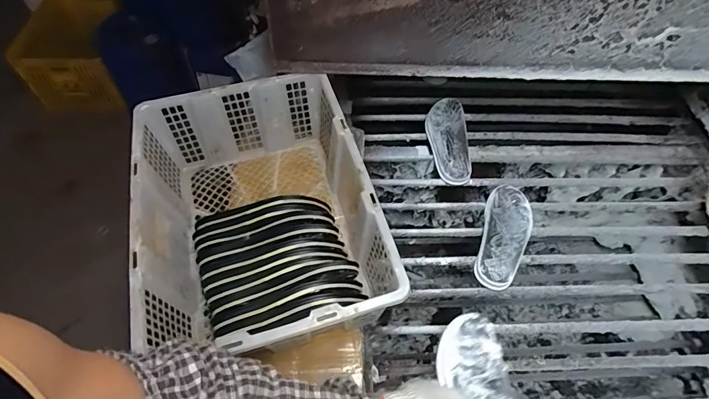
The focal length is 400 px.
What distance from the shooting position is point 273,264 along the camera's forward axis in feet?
2.057

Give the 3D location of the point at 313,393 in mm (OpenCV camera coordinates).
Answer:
(-44, 205, 424)

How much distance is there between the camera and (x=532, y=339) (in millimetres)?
1196

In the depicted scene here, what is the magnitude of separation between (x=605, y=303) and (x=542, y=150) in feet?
1.628

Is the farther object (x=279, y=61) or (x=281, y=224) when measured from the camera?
(x=279, y=61)

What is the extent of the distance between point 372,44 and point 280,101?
207 mm

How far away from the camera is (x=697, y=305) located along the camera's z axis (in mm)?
1013

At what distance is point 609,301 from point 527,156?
0.521m

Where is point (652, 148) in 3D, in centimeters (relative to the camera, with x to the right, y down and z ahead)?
(74.0, -12.8, 99.7)

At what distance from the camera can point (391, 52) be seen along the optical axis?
0.765 meters

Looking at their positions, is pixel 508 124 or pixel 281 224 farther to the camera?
pixel 508 124

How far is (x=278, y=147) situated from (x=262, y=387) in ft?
1.822

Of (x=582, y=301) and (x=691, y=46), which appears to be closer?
(x=691, y=46)

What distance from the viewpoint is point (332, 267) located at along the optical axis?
0.609m

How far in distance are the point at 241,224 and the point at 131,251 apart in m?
0.167

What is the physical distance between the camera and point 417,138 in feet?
3.177

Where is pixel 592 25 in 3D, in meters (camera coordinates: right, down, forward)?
(0.434, -0.318, 0.731)

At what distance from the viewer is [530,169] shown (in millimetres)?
1039

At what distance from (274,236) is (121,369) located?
360 millimetres

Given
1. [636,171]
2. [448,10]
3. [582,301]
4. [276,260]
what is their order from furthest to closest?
[582,301]
[636,171]
[448,10]
[276,260]

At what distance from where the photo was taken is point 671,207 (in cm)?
89.9

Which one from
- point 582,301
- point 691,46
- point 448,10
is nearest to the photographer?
point 448,10

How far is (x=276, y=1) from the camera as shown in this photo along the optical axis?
27.02 inches
